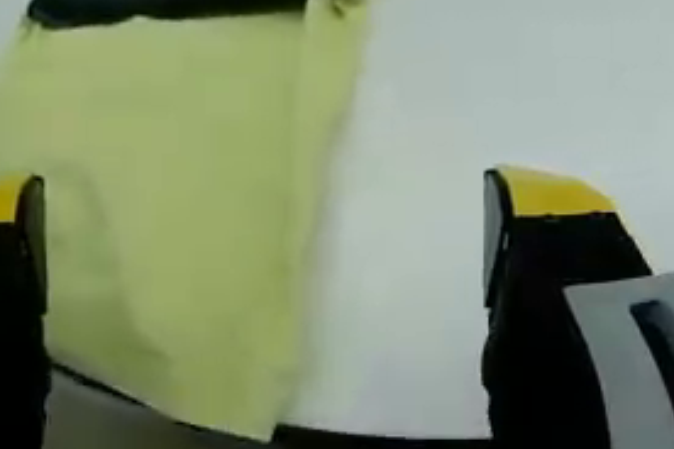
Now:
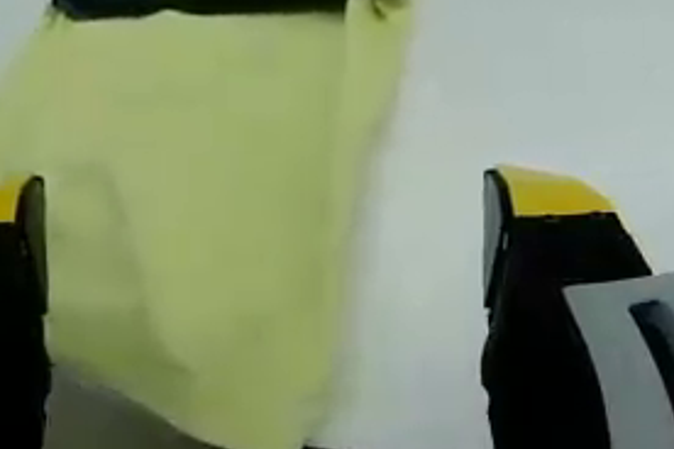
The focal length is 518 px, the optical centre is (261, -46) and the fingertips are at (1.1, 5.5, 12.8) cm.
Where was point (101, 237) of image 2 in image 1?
[81, 233]
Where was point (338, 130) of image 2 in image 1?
[298, 129]
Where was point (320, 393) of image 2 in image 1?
[291, 377]
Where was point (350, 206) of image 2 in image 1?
[313, 204]
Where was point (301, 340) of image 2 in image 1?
[270, 327]
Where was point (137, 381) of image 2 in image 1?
[117, 368]
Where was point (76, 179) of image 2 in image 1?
[56, 180]
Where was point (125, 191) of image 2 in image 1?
[104, 192]
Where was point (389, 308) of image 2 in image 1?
[352, 307]
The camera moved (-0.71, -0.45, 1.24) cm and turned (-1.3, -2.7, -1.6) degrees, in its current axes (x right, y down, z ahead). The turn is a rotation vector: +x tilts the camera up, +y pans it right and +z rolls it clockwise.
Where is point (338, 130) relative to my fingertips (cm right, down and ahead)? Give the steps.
In image 1: (298, 129)
Lens distortion: too large to triangulate
Depth ≈ 21.8 cm
Right of the camera ≈ 3.4 cm
Down from the camera ≈ 7.8 cm
From the fingertips = (right, down, depth) - fingertips = (3.4, 7.8, 21.8) - (1.1, 5.5, 12.8) = (2.3, 2.3, 9.0) cm
If I closed now, would that point be between the fingertips? no
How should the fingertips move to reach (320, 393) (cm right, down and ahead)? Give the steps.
In image 1: (291, 377)
Lens distortion: too large to triangulate
Depth ≈ 13.0 cm
Right of the camera ≈ 2.0 cm
Down from the camera ≈ 15.2 cm
From the fingertips = (right, down, depth) - fingertips = (2.0, 15.2, 13.0) - (1.1, 5.5, 12.8) = (0.9, 9.7, 0.2) cm
If I closed now, would that point be between the fingertips? no
